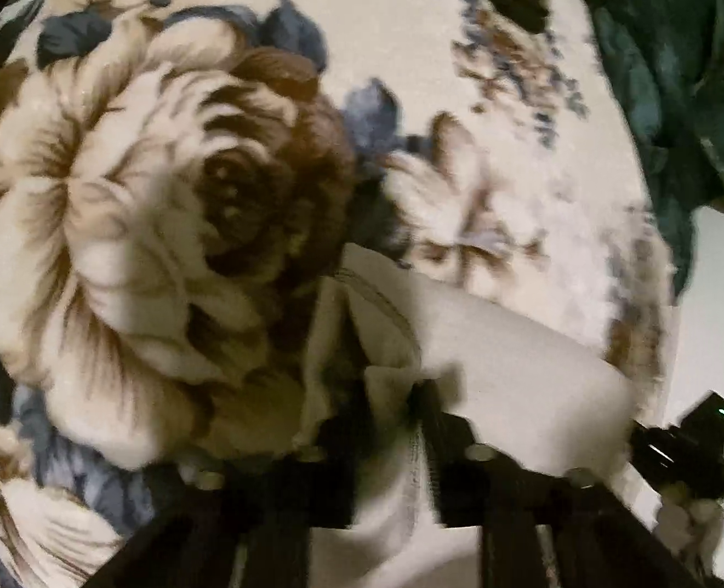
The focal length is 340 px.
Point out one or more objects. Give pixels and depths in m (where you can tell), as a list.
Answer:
- dark green garment (684,87)
- small white garment (508,361)
- floral blanket (130,212): 0.100 m

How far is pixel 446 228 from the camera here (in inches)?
6.72

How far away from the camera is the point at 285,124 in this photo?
0.425ft

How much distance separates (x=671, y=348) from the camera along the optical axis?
17.25 inches

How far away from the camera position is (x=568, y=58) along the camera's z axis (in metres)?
0.239

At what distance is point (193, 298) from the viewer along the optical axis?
4.49 inches

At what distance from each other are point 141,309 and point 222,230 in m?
0.043

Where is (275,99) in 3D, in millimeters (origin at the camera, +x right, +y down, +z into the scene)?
(-39, -85, 127)

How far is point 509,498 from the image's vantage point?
0.189ft

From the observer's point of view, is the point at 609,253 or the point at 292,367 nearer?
the point at 292,367

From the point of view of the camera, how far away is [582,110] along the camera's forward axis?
0.810 ft

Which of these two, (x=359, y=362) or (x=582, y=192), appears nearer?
(x=359, y=362)

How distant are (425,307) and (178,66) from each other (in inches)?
5.87

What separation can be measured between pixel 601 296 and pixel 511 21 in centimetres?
27.0

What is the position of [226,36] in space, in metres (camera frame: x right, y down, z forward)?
(-0.064, -0.115, 0.110)

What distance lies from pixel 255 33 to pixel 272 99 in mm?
40

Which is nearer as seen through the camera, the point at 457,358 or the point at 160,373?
the point at 160,373

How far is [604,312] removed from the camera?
0.261 meters
